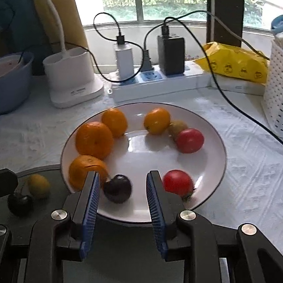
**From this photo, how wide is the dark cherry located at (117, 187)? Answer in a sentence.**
Side to side, the width of the dark cherry located at (117, 187) is about 27 millimeters.

